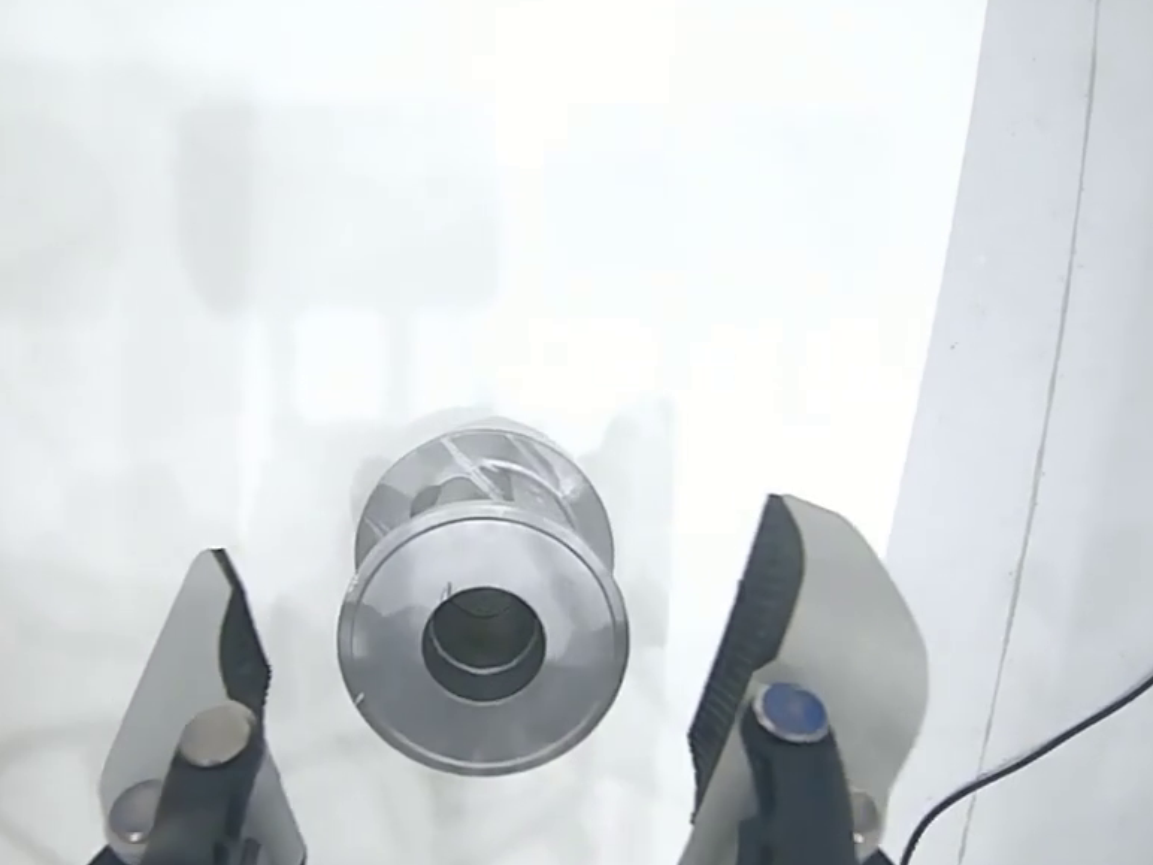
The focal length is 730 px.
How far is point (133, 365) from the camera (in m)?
0.16
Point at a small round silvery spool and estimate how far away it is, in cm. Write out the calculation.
Pixel: (480, 622)
Edge pixels: (337, 625), (612, 577)
Apparent size = sqrt((612 - 337)**2 + (625 - 577)**2) = 279 px
Real size ~ 4.2 cm
Distance = focal length * real size / apparent size = 730 * 4.2 / 279 = 11.0 cm
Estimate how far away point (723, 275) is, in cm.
15.9
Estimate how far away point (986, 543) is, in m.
0.77
